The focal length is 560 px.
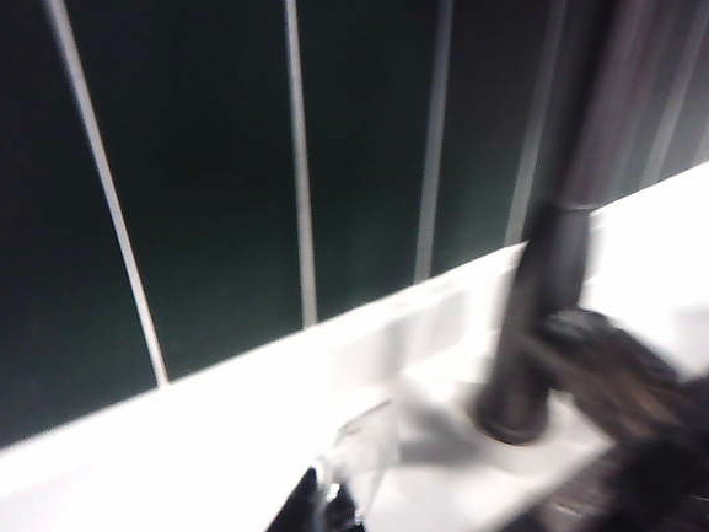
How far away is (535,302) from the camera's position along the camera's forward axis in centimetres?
25.3

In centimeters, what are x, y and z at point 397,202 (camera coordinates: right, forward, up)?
(2.2, 28.3, 3.3)

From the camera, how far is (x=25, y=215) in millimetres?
191

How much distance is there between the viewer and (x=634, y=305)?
40.5 centimetres

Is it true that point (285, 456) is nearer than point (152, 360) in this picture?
No

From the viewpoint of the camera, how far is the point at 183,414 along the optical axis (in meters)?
0.27

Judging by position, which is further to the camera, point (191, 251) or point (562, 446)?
point (562, 446)

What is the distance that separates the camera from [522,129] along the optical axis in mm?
312

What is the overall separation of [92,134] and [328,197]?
0.10 m

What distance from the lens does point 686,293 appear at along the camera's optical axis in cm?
41.7

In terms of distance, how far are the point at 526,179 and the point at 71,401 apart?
0.879ft

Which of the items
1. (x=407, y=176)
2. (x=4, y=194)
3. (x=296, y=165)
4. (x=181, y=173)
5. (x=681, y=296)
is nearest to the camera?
(x=4, y=194)

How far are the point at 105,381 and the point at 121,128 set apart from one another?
0.11 metres

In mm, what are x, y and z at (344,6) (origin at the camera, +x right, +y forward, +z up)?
(-4, 213, 98)

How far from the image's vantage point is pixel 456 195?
0.31m

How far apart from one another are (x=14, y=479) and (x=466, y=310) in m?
0.25

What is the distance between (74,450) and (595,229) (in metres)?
0.24

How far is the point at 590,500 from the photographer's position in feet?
0.89

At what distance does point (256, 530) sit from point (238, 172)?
0.17 metres

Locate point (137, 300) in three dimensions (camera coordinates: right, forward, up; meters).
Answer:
(-0.088, 0.230, -0.014)

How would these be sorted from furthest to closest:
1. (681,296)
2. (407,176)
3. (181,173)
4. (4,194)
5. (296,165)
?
(681,296) > (407,176) > (296,165) > (181,173) > (4,194)

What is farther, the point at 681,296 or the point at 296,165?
the point at 681,296

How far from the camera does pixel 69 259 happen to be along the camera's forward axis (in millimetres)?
207
